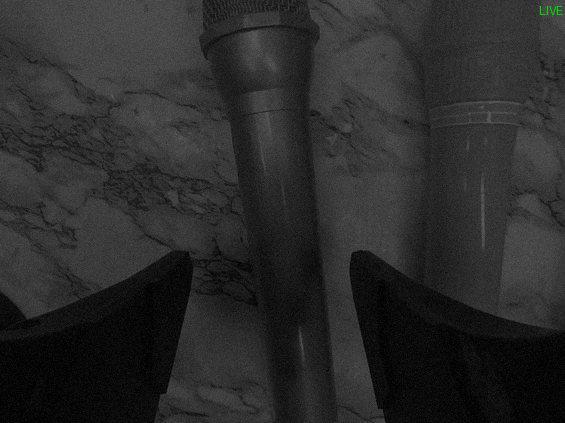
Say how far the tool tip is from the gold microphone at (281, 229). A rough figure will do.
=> roughly 15 millimeters
